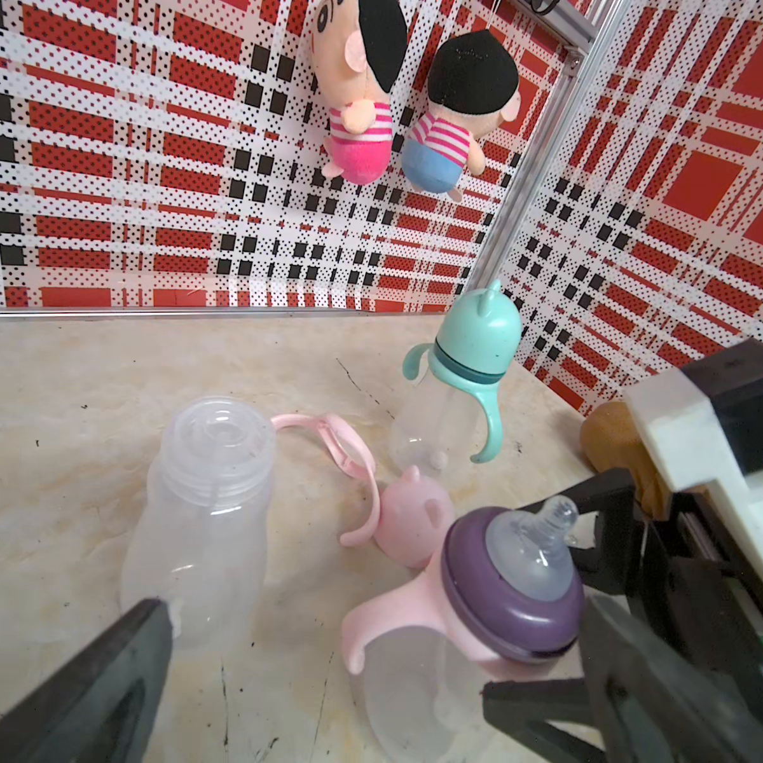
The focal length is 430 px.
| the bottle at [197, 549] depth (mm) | 210 |
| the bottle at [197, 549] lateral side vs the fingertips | left |
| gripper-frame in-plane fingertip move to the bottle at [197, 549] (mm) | left by 85, down by 77 |
